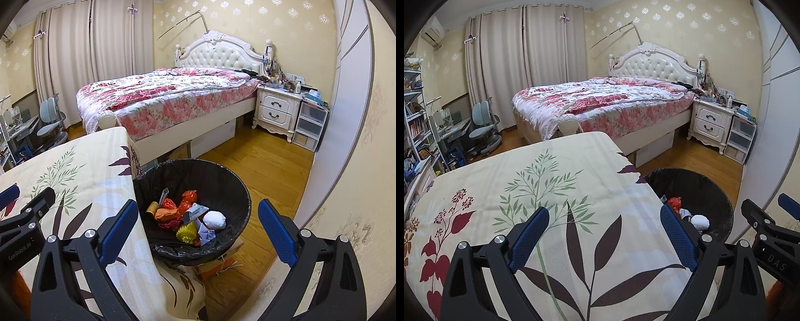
Please identify which of the black liner at pixel 223,178 and the point at 69,120 is nearest the camera.
The black liner at pixel 223,178
The point at 310,51 is how far from the white paper ball at pixel 215,220? I need it in centimetres. No need to be exact.
Around 217 centimetres
Along the viewing direction, how far away is the white paper ball at pixel 215,220? I need it in centimetres. No need to be exact.
Around 33 centimetres
